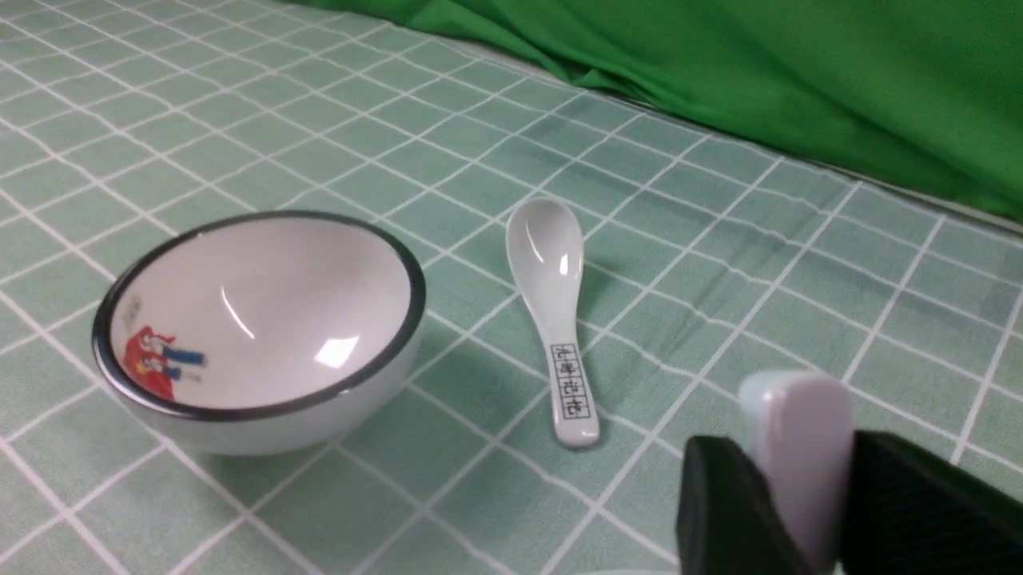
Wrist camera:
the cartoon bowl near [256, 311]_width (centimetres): 10.9
